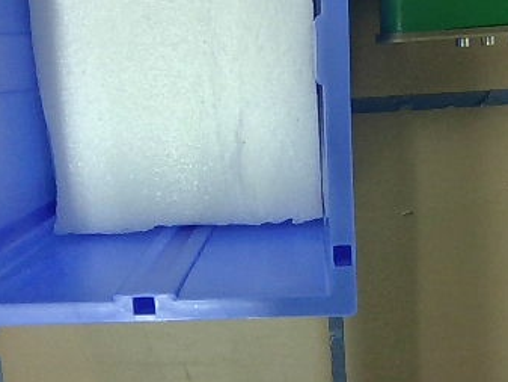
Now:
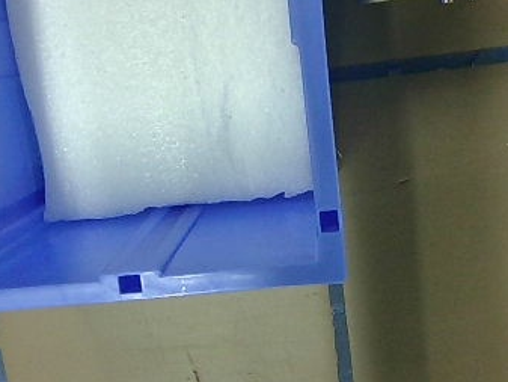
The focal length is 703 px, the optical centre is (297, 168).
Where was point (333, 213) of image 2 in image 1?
[347, 248]
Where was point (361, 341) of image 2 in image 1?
[356, 367]
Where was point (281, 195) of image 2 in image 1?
[289, 221]
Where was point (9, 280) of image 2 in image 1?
[23, 294]
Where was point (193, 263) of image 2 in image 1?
[206, 287]
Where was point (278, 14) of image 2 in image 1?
[297, 45]
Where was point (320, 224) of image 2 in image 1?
[333, 257]
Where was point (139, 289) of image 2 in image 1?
[152, 311]
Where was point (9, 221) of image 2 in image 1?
[22, 233]
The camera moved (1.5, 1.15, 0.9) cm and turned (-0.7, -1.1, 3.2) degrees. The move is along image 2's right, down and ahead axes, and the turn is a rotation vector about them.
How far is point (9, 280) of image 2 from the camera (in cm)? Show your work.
Same point in image 1: (23, 294)
Lens distortion: small
Without the rotation = (23, 294) rotated by (0.7, 1.1, -3.2) degrees = (46, 299)
Parallax in x = 46 - 9 = 37 px
Pixels from centre = 46 - 297 = -251 px
Depth = (focal length * move right - pixels from centre * move ahead) / parallax = (703 * 1.5 - (-251) * 0.9) / 37 = (1054.5 - (-225.9)) / 37 = 1280.4 / 37 = 34.6 cm
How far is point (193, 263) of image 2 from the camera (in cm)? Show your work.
Same point in image 1: (206, 287)
Lens distortion: small
Without the rotation = (206, 287) rotated by (0.7, 1.1, -3.2) degrees = (226, 282)
Parallax in x = 226 - 193 = 33 px
Pixels from centre = 226 - 297 = -71 px
Depth = (focal length * move right - pixels from centre * move ahead) / parallax = (703 * 1.5 - (-71) * 0.9) / 33 = (1054.5 - (-63.9)) / 33 = 1118.4 / 33 = 33.9 cm
